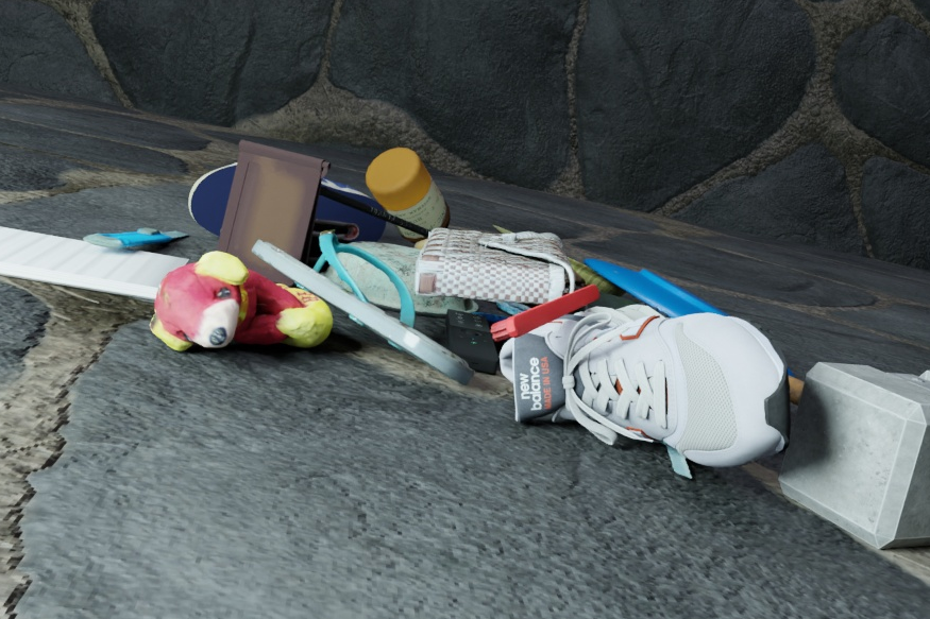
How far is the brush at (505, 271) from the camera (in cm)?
101.2
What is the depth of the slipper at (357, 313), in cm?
72.8
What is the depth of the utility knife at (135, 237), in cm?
89.4
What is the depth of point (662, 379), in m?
0.558
